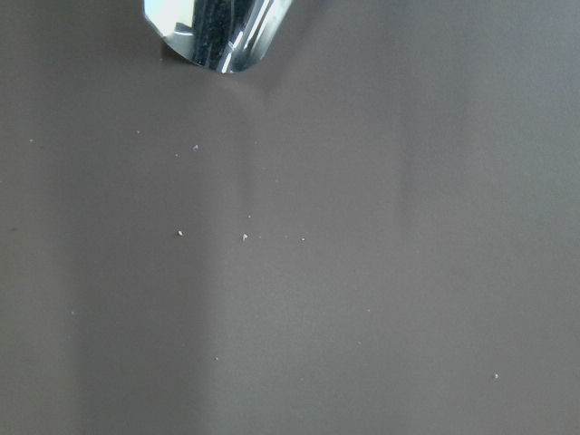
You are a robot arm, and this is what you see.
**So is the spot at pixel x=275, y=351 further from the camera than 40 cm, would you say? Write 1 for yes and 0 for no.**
0

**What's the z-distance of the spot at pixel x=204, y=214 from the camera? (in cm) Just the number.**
26.5

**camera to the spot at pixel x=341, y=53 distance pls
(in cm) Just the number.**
24.7

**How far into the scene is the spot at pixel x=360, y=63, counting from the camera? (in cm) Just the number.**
24.7

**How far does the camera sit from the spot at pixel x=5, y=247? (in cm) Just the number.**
27.0

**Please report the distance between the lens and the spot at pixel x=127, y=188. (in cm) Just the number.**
26.3

